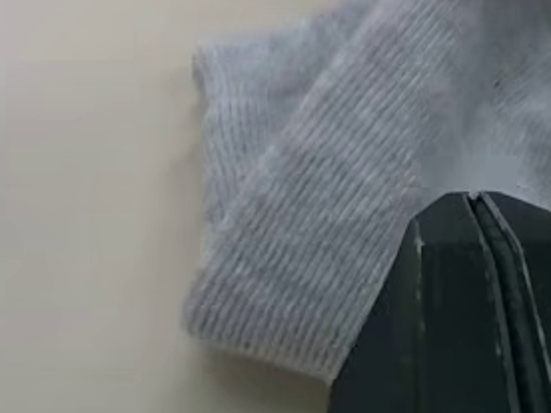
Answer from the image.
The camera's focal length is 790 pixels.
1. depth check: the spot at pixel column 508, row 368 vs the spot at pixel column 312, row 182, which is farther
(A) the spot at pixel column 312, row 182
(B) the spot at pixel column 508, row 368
A
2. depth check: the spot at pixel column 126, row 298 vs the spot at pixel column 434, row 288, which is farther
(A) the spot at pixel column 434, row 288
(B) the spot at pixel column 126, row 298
B
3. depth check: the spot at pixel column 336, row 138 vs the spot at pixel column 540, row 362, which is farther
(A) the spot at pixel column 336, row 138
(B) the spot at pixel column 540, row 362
A
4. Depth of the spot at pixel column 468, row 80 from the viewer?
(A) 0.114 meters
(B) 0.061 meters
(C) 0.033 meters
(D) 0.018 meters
A
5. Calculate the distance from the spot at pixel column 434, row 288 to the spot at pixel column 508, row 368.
0.011 meters.
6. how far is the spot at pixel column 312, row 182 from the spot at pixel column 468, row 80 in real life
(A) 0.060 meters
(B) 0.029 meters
B
